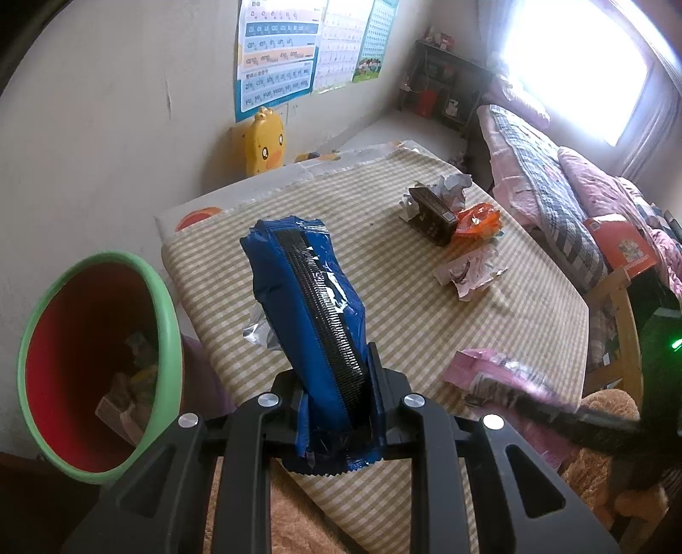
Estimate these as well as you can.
[INFO] the spot at pixel (x=519, y=248) camera distance: 38.1 cm.
[INFO] depth to the spot at pixel (x=395, y=445): 6.3 cm.
[INFO] lens-to-spot at pixel (x=150, y=323) distance: 28.0 cm.
[INFO] the spot at pixel (x=326, y=114) depth: 96.5 cm.
[INFO] proximity winner the spot at pixel (x=325, y=295) vs the spot at pixel (x=293, y=458): The spot at pixel (x=293, y=458).
[INFO] the spot at pixel (x=266, y=105) distance to camera: 60.8 cm.
